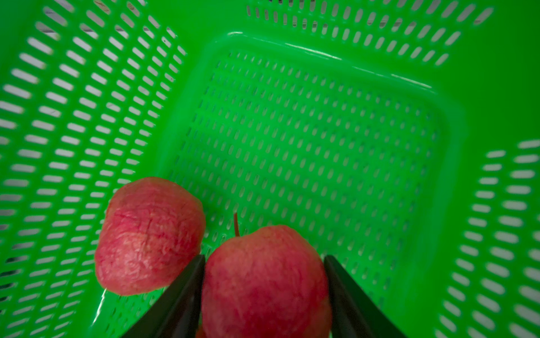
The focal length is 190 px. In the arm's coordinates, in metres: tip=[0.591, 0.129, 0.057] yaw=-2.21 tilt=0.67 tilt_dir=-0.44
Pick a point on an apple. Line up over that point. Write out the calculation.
Apple: pixel (263, 281)
Going straight down, the gripper lands at: (265, 270)
Gap right in the picture ≈ 0.004 m
Gap up in the picture ≈ 0.005 m (as if seen from straight overhead; perspective puts the point's pixel below the landing spot)
Picture right, in the arm's axes = (cos(yaw), sin(yaw)) = (cos(-2.21), sin(-2.21)) = (-0.597, -0.803)
Picture up, in the arm's axes = (-sin(yaw), cos(yaw)) = (0.803, -0.597)
Move = gap right × picture right + gap up × picture up = 0.004 × (-0.597, -0.803) + 0.005 × (0.803, -0.597) = (0.002, -0.006) m
New position = tip + move = (0.591, 0.129) + (0.002, -0.006) = (0.593, 0.123) m
Length of the move = √(0.002² + (-0.006)²) = 0.006 m
Already lined up (within 0.02 m)? 0.006 < 0.02, so yes
